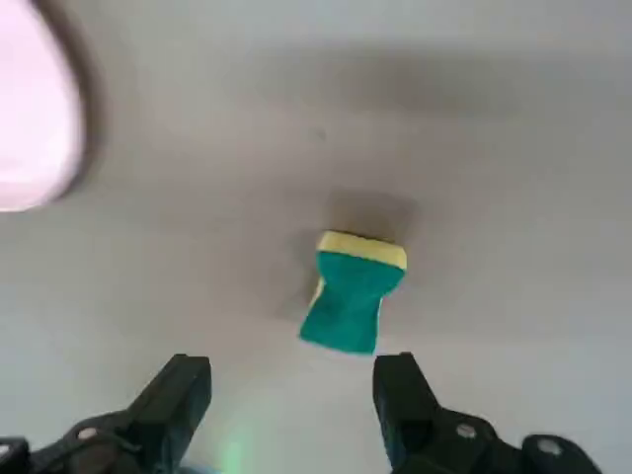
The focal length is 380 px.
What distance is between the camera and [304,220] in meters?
0.32

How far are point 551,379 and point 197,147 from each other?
403 millimetres

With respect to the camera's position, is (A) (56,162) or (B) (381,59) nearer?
(B) (381,59)

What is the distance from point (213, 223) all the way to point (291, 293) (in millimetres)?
97

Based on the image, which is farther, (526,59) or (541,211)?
(541,211)

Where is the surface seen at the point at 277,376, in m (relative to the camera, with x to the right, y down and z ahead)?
(-0.046, 0.151, 0.425)

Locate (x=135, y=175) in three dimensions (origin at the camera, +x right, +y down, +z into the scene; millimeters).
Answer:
(-152, -55, 315)

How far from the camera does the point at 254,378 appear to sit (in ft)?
1.42

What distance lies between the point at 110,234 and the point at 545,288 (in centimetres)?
39.2

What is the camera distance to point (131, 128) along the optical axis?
29.4cm

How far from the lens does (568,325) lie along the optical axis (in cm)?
34.6

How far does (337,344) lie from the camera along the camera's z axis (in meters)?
0.34

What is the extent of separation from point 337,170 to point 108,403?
0.44 m

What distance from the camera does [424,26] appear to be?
0.783 ft

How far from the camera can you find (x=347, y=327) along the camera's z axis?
336 mm

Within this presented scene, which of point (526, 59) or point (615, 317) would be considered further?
point (615, 317)

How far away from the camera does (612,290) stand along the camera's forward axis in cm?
32.2

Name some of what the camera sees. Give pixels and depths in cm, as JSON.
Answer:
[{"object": "sponge", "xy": [353, 292], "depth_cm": 31.7}]
